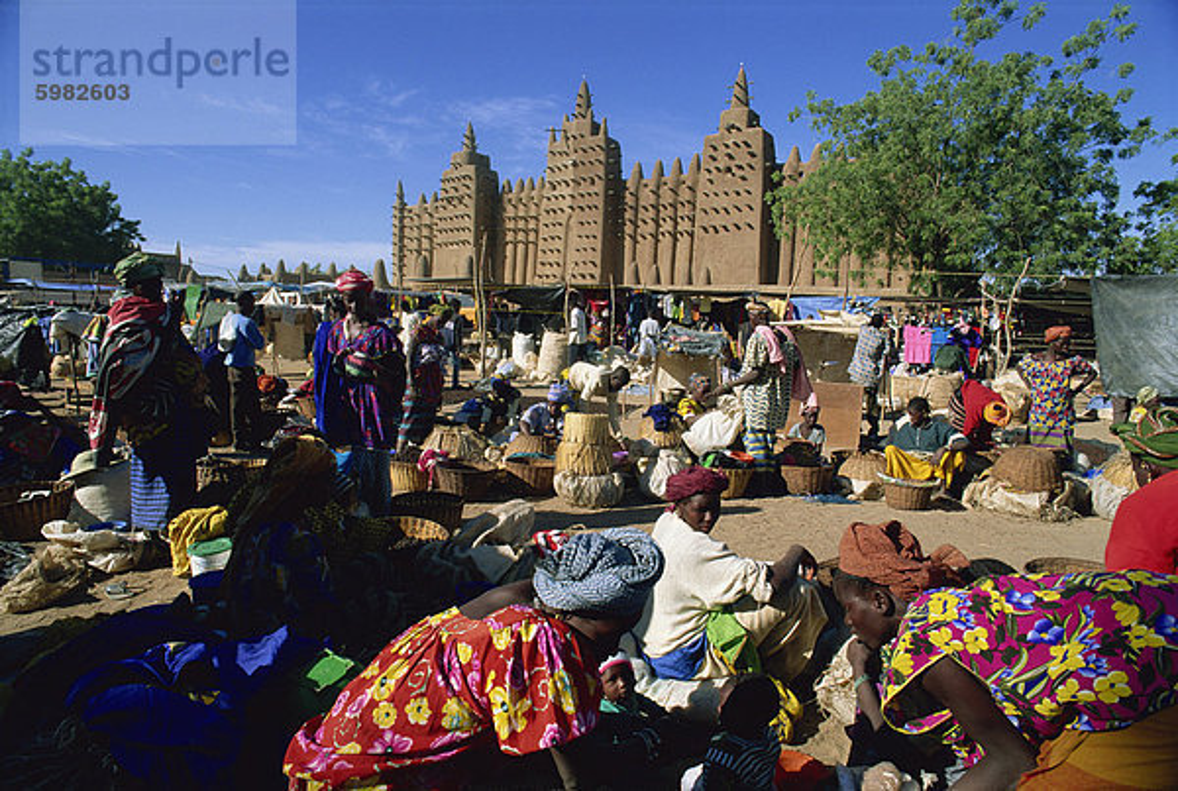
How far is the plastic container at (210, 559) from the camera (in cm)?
341.4
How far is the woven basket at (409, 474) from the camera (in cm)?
588.3
